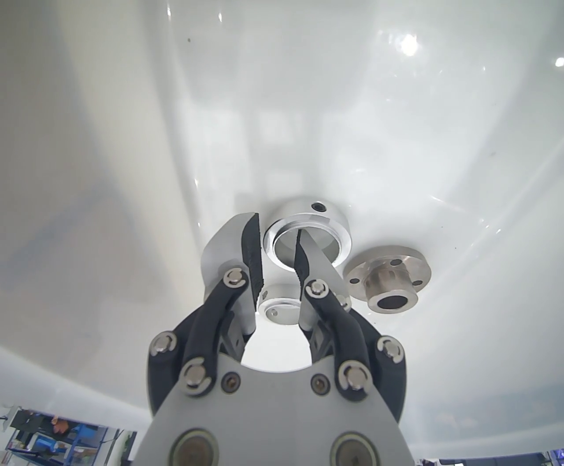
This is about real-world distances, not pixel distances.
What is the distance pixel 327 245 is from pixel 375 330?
0.053 meters

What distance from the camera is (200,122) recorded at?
90 mm

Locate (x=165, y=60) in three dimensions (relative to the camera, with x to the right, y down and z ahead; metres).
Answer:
(-0.041, -0.066, 0.075)

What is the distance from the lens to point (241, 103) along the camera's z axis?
3.33 inches

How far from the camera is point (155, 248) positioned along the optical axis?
0.149m

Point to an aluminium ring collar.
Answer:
(323, 216)

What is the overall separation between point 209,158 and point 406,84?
8.7cm

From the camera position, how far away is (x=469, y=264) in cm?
13.9

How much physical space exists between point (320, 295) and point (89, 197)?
4.73 inches

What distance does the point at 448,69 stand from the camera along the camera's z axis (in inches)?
2.76

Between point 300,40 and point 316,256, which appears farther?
point 316,256

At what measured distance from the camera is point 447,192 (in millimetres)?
104

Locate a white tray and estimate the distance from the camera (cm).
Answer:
[397, 131], 8.7 cm

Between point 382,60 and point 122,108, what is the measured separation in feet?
0.350

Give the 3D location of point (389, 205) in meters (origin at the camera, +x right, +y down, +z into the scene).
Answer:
(0.062, -0.017, 0.112)

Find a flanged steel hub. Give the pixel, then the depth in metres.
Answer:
[387, 282], 0.127 metres

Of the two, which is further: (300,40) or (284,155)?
(284,155)

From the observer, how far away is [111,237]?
4.63 inches

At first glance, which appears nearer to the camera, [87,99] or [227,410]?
[227,410]

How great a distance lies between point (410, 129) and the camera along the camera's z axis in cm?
8.6
